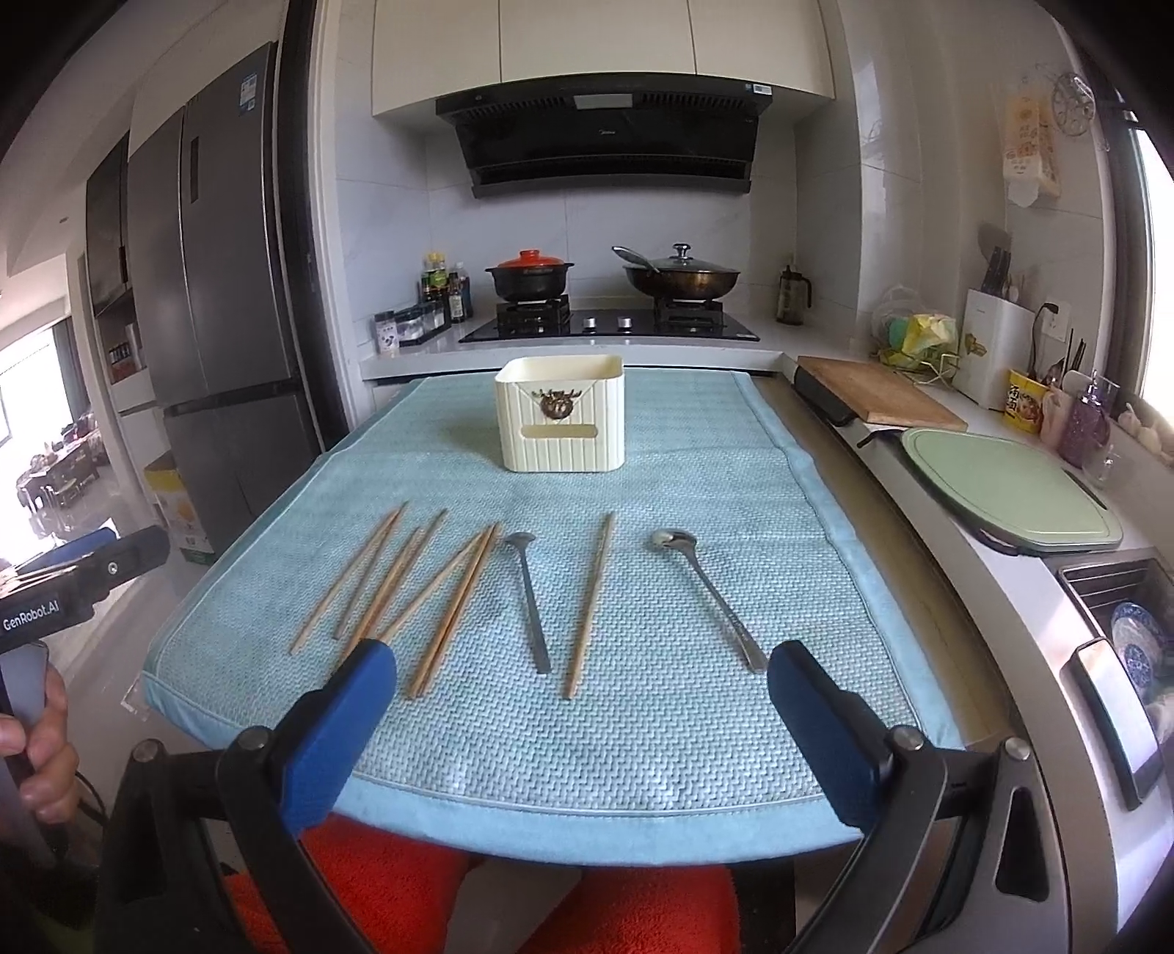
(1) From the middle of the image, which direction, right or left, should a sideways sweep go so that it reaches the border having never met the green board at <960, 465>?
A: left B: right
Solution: A: left
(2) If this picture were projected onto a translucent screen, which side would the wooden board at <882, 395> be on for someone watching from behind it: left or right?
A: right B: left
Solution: B: left
